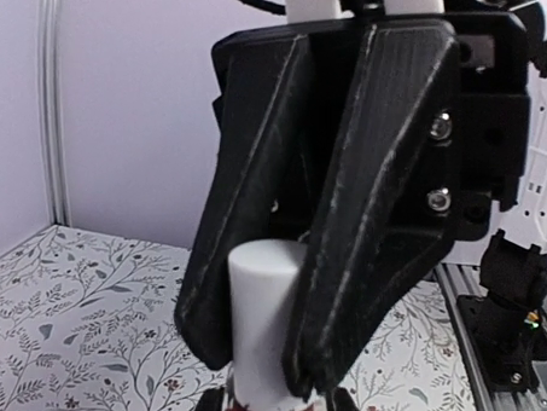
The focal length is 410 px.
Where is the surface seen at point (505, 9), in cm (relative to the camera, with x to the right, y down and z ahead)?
(12.9, -10.8, 18.6)

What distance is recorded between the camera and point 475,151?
10.9 cm

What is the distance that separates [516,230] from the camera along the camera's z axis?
1.328ft

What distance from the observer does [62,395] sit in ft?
1.144

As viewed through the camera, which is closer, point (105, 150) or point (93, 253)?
point (93, 253)

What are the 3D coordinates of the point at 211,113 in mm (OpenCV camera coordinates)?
(-100, -150, 654)

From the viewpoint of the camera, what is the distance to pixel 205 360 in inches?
2.72

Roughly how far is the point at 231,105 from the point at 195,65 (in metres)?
0.589

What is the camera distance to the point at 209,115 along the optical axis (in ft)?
2.153

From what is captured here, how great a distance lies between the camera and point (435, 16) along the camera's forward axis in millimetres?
102

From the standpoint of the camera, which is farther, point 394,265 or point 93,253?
point 93,253

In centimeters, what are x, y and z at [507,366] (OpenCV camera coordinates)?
(27.6, 19.1, 40.7)

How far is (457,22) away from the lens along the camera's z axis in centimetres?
9.9

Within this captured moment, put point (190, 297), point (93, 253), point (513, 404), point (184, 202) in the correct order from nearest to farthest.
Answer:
point (190, 297)
point (513, 404)
point (93, 253)
point (184, 202)

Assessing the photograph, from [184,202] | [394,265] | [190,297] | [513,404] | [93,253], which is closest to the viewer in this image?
[190,297]

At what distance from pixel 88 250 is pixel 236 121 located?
0.639 meters

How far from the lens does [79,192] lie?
75.8cm

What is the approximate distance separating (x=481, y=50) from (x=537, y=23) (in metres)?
0.147

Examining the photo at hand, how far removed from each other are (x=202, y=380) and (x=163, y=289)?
0.188 m

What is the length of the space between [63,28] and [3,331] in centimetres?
54.5

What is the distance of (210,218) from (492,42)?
0.088m

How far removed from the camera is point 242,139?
0.085 metres

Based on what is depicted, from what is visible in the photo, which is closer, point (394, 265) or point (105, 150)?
point (394, 265)
